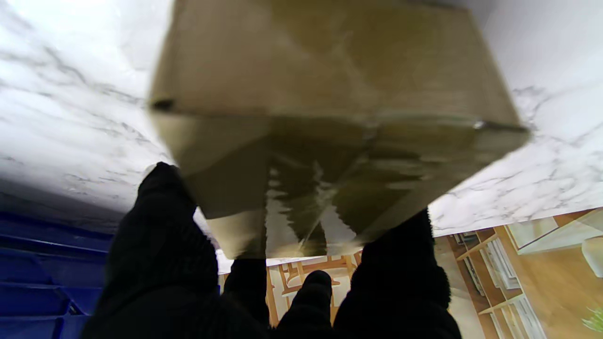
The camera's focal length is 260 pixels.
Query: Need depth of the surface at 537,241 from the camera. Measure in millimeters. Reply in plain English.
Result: 571mm.
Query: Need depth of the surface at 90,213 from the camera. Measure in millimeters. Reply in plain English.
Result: 183mm.
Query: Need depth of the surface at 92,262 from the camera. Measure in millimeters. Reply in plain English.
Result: 188mm.
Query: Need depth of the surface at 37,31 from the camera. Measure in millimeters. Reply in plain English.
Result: 70mm.
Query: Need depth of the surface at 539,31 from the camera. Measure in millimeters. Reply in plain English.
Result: 85mm.
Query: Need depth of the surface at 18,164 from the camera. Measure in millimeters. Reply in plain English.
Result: 123mm.
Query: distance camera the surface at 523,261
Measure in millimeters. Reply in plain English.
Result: Roughly 560mm from the viewpoint.
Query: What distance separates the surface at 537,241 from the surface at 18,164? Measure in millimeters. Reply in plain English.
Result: My estimate is 826mm.
